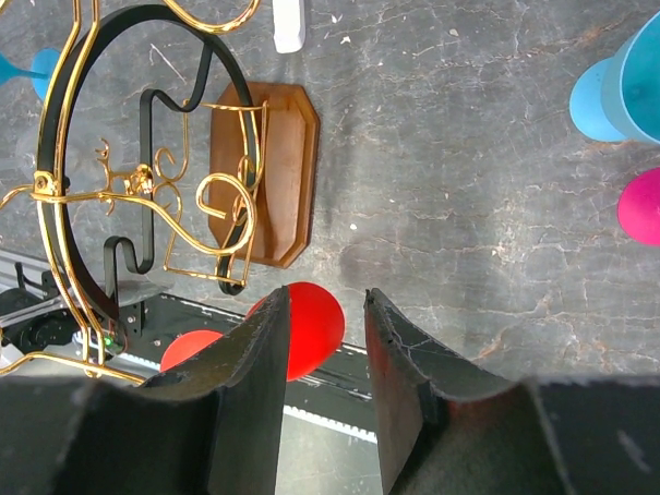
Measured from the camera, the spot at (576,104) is 0.398 m away.
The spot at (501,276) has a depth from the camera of 0.457 m.
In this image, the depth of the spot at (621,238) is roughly 0.412 m.
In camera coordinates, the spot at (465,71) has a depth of 0.425 m.
